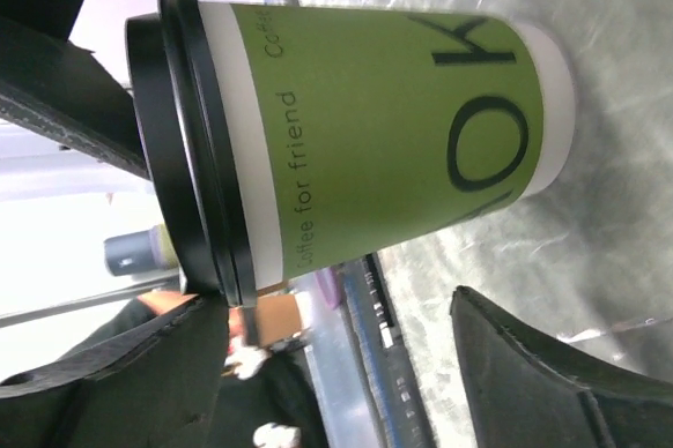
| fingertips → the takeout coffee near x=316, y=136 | 6.2 cm |
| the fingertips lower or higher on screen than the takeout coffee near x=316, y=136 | lower |
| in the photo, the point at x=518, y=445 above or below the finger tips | below |
